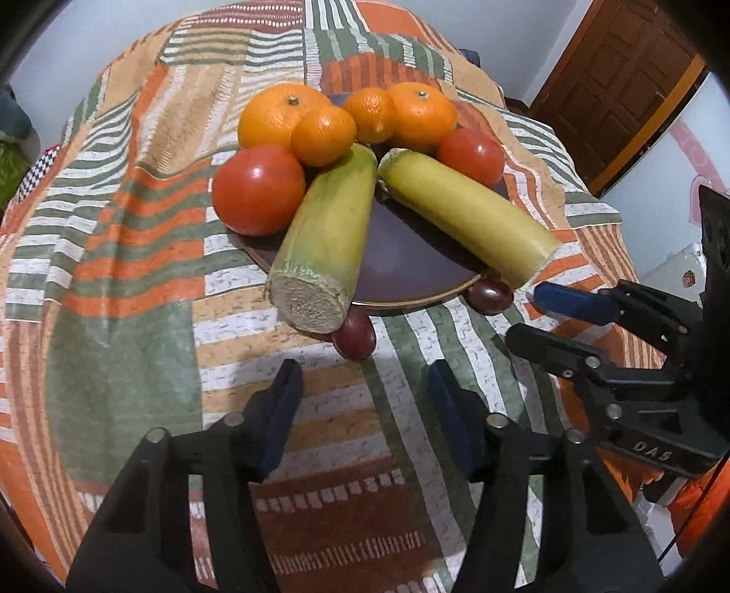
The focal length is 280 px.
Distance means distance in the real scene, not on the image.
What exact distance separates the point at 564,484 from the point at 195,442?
10.5 centimetres

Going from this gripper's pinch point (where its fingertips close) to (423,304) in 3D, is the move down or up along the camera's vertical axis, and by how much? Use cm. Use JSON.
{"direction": "up", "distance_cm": 3.0}

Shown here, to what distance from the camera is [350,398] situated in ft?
0.401

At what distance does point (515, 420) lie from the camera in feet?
0.410

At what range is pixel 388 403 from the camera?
0.122 metres

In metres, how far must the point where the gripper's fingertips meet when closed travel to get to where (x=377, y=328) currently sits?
0.021

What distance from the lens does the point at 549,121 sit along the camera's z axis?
1.395 m

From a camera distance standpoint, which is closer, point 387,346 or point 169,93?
point 387,346

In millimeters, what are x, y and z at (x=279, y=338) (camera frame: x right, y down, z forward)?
(-43, 22, 131)

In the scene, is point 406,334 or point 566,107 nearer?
point 406,334

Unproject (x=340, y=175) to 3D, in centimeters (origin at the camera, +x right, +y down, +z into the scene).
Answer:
(-1.3, -5.8, 12.9)

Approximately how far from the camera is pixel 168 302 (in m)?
0.130

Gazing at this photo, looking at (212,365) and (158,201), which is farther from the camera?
(158,201)

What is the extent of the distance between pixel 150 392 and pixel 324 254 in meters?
0.121

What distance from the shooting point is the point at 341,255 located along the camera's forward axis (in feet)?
0.341

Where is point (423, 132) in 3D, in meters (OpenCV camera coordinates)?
(0.038, -0.109, 0.164)

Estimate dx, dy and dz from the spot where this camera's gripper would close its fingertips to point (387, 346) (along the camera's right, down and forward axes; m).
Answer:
(0.010, -0.009, 0.005)

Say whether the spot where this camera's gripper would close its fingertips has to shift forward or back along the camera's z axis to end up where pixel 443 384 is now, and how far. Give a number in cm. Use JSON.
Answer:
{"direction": "back", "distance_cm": 3.2}

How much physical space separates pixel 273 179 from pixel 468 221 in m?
0.097

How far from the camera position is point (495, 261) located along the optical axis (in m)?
0.130

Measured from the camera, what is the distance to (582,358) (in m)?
0.095

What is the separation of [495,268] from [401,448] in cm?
9.9

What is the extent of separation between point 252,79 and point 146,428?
0.343 m

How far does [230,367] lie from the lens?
0.123 m

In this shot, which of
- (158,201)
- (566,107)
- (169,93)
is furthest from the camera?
(566,107)

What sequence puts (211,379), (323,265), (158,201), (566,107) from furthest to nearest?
(566,107), (158,201), (211,379), (323,265)

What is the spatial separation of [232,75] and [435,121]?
0.829 feet
